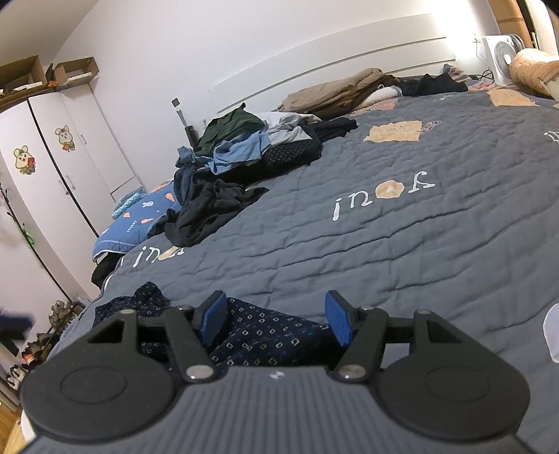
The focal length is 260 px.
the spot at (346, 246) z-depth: 37 cm.
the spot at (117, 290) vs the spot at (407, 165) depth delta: 11 cm.
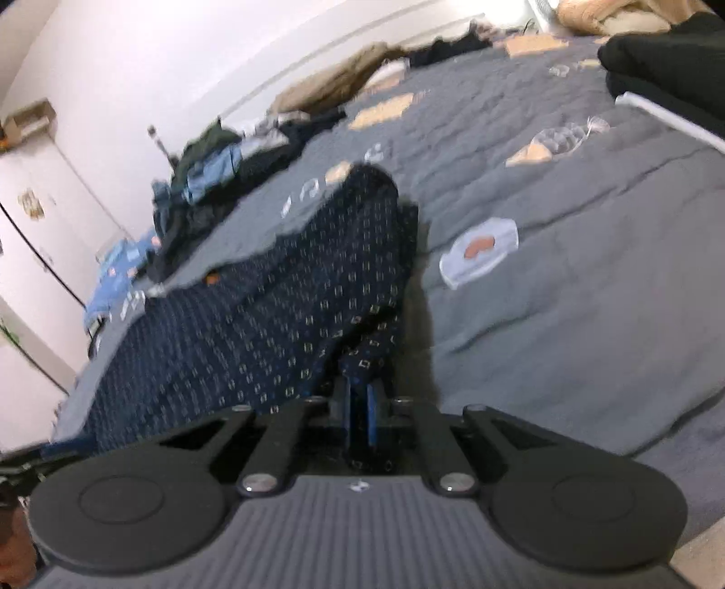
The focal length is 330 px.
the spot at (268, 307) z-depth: 25 cm.
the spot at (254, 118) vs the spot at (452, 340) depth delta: 141 cm.
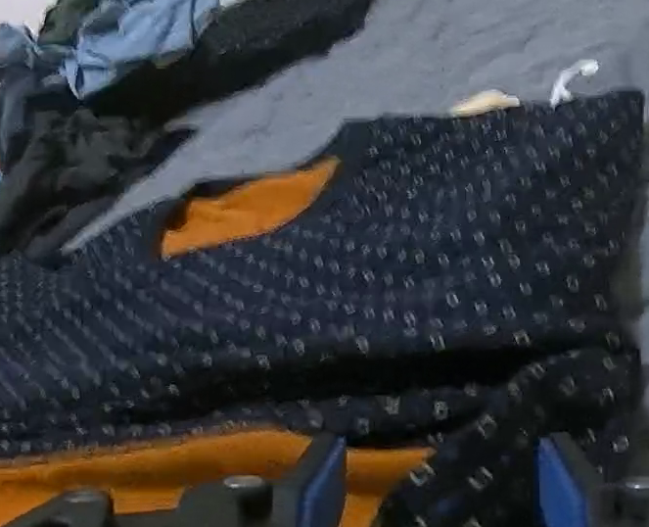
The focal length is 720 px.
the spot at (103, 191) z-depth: 67 cm.
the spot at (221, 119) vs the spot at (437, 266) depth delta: 43 cm.
